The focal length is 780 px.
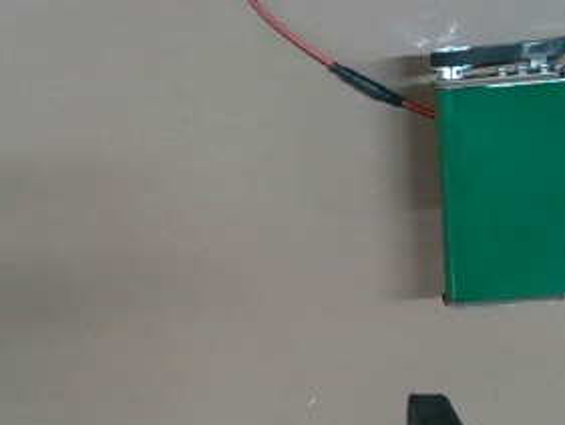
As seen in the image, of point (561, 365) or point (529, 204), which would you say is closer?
point (529, 204)

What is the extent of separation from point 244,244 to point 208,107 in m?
0.110

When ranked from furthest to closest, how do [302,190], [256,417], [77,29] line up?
[256,417] > [302,190] > [77,29]

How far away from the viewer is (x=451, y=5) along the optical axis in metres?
0.570

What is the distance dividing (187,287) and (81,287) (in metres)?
0.084

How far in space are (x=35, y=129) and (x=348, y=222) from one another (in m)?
0.250

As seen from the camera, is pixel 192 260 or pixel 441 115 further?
pixel 192 260

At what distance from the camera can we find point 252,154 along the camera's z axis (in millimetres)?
592

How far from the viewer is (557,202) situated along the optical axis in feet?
1.775

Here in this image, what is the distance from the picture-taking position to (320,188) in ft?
1.974

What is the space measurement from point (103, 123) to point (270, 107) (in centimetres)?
12.7

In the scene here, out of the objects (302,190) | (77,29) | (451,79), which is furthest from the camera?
(302,190)

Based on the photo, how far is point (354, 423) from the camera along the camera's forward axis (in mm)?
655

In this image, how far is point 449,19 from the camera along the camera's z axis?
572mm

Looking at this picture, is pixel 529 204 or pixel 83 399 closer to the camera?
pixel 529 204

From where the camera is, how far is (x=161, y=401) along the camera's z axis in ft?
2.104

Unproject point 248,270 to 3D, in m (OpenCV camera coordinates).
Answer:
(-0.028, 0.044, 0.616)

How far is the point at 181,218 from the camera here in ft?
1.976

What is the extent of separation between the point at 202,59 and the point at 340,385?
0.282 m

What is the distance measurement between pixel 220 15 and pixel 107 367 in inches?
11.50

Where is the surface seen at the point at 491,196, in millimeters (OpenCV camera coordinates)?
(140, -12, 539)

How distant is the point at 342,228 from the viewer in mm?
611

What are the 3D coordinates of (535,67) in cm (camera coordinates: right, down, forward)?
(17.1, -9.9, 53.2)
